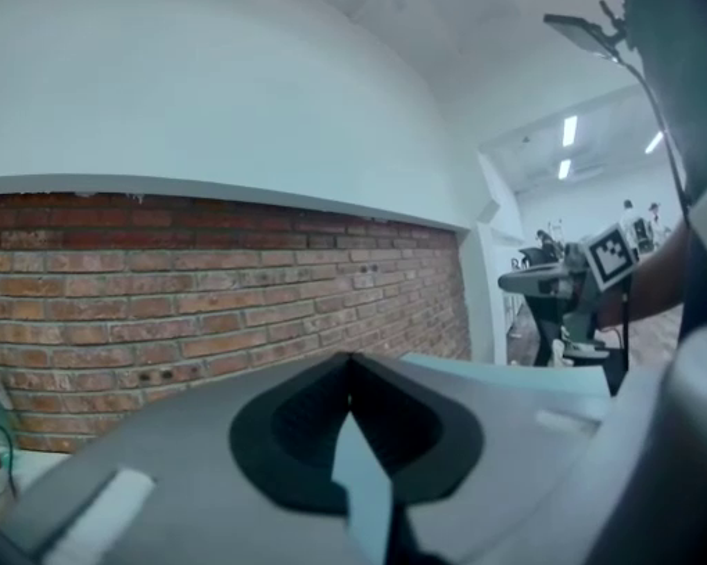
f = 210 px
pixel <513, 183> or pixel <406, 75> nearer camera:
Pixel <406, 75>.
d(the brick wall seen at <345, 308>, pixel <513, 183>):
193.9 inches.
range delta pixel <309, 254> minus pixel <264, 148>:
9.1 inches.
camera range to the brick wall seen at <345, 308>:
30.5 inches.
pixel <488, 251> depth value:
60.9 inches.
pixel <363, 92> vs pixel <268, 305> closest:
Pixel <268, 305>.
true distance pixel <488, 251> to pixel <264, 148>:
68.2 inches.
